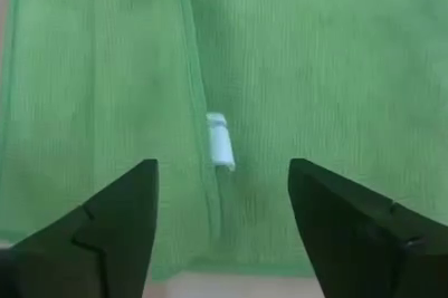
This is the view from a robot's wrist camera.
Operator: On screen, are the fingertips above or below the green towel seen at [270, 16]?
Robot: below
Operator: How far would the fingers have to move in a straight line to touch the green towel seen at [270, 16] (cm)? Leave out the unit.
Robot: 7.6
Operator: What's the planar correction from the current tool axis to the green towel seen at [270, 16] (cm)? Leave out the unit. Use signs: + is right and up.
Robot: (2.4, 3.9)
